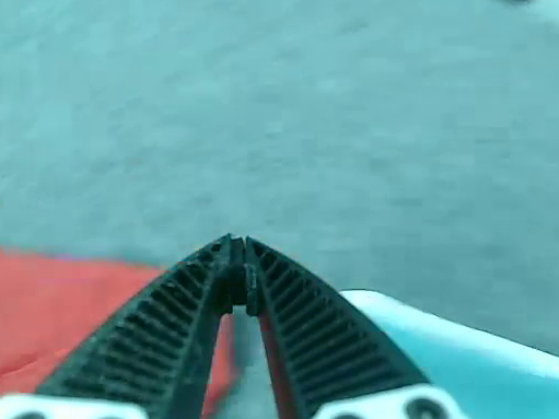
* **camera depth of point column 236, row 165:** 27.8 cm
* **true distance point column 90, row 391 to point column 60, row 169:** 20.3 cm
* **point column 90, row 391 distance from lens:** 8.3 cm
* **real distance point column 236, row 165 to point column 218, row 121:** 2.8 cm
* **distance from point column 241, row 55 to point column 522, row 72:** 18.3 cm
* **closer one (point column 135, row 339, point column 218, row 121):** point column 135, row 339
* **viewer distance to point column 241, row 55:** 29.2 cm
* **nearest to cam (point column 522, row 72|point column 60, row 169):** point column 60, row 169
